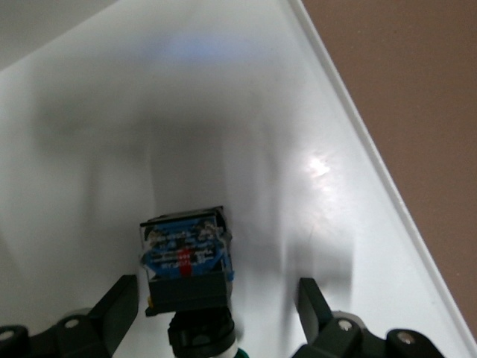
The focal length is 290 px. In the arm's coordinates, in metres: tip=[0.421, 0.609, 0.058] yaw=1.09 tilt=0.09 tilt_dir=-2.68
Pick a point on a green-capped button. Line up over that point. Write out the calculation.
Green-capped button: at (186, 272)
Where the gripper would land: (221, 285)
Gap right in the picture ≈ -0.008 m
Gap up in the picture ≈ 0.024 m
Picture right, in the arm's axes = (cos(yaw), sin(yaw)) = (cos(1.09), sin(1.09)) = (0.462, 0.887)
Picture up, in the arm's axes = (-sin(yaw), cos(yaw)) = (-0.887, 0.462)
Move = gap right × picture right + gap up × picture up = -0.008 × (0.462, 0.887) + 0.024 × (-0.887, 0.462) = (-0.025, 0.004) m
New position = tip + move = (0.421, 0.609) + (-0.025, 0.004) = (0.396, 0.613) m
Distance to move = √((-0.025)² + 0.004²) = 0.025 m
Lined up before moving (within 0.02 m)? 0.025 ≥ 0.02, so no
